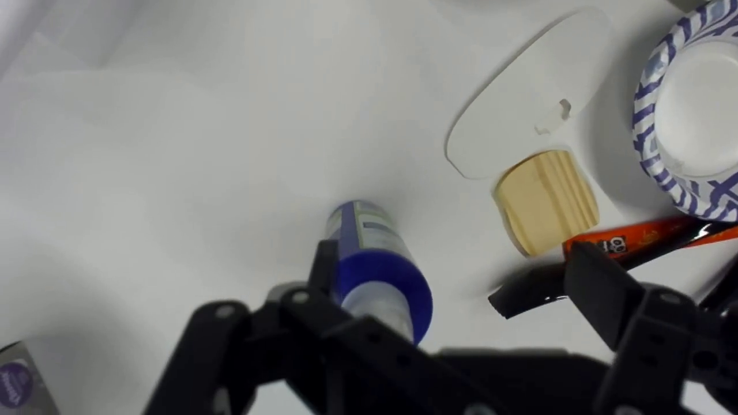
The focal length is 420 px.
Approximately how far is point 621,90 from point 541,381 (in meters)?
0.29

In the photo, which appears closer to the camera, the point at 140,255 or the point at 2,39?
the point at 2,39

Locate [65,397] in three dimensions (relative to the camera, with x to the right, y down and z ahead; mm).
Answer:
(-231, 143, 319)

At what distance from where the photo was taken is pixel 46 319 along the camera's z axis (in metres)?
0.31

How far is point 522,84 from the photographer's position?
0.990 ft

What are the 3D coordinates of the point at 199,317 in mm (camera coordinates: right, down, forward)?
(-43, 27, 105)

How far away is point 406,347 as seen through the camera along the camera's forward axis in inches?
3.49

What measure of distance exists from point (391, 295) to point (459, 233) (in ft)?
0.54

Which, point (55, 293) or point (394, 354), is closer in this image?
point (394, 354)

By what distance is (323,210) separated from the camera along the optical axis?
0.31 metres

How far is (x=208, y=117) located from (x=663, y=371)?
0.28m

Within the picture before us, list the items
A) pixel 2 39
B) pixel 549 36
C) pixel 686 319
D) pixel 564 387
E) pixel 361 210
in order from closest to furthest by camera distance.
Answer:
pixel 564 387 < pixel 686 319 < pixel 2 39 < pixel 361 210 < pixel 549 36

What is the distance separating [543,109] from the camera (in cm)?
30.7

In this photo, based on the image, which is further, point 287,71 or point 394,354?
point 287,71

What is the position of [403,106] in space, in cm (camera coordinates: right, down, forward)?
(2.2, -7.3, 29.9)

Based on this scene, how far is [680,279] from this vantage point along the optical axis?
0.34m

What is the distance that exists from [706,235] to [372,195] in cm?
25.6

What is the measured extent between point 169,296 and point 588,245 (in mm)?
283

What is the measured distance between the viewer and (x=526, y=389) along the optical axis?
0.09m

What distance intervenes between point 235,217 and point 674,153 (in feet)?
1.08

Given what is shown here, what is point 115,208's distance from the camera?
297mm

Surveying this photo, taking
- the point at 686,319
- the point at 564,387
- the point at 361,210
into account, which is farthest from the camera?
the point at 361,210

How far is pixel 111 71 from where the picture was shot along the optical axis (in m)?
0.28
